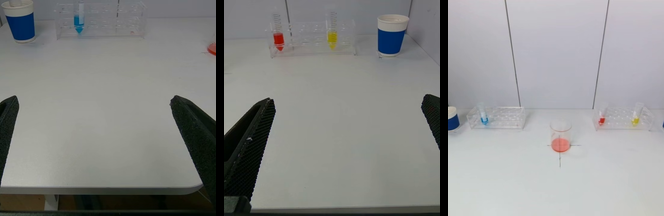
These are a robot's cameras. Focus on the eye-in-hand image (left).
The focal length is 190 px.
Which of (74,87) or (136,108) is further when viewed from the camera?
(74,87)

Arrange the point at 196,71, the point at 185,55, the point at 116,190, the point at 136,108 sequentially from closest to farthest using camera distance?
the point at 116,190
the point at 136,108
the point at 196,71
the point at 185,55

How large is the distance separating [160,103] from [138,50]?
202 mm

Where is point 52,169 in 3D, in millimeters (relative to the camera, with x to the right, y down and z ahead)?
(-67, 74, 226)

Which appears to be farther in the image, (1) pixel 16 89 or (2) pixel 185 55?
(2) pixel 185 55

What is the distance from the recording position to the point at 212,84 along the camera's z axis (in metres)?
0.38

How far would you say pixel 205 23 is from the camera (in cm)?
65.3

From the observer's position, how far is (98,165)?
0.23 meters

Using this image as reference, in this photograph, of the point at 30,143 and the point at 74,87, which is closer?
the point at 30,143

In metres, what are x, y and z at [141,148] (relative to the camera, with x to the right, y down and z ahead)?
(0.042, 0.052, 0.260)

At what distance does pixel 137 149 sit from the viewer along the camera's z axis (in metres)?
0.26

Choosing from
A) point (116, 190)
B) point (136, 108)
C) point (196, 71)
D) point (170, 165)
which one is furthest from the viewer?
point (196, 71)

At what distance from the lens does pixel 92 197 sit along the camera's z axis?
235 millimetres

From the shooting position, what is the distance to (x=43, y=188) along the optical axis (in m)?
0.21

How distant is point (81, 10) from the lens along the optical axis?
0.49m

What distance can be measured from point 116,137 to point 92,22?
0.41 metres

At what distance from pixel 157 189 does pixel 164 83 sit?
0.21m

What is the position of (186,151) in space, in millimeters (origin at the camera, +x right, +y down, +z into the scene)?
(98, 55, 260)

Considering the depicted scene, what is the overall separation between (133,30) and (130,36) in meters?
0.02

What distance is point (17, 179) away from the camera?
212 mm

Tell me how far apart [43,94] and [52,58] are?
0.14m

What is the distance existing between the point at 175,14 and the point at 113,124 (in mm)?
568

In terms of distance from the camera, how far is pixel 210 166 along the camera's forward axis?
3.56 inches
